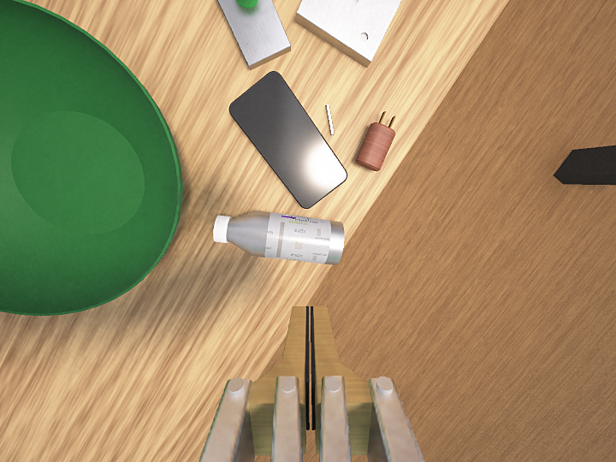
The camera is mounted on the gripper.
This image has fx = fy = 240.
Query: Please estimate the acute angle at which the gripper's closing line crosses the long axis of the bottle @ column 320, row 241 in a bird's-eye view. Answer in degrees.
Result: 9 deg.
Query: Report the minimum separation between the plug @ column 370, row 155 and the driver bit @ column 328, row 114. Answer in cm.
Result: 3.4 cm.
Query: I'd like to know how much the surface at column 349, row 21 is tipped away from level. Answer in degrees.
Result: 0 deg.
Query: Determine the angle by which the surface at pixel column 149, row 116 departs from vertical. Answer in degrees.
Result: 45 deg.
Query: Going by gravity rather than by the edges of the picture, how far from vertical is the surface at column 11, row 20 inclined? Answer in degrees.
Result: 30 deg.
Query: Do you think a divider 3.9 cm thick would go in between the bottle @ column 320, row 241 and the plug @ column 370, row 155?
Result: Yes.
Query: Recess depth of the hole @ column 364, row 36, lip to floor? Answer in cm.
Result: 0.3 cm.
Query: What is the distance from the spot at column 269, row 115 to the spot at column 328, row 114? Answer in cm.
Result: 6.7 cm.
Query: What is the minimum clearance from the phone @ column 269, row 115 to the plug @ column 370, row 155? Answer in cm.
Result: 1.4 cm.
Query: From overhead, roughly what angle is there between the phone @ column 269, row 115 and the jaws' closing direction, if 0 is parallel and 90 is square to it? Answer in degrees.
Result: 54 deg.
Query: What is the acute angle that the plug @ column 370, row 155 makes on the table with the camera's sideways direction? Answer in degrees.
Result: 68 deg.
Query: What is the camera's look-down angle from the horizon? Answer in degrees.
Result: 77 deg.
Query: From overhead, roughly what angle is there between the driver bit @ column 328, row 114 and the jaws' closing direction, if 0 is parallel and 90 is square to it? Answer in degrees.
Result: 79 deg.
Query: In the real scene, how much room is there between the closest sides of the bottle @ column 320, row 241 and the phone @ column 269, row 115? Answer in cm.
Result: 1.3 cm.
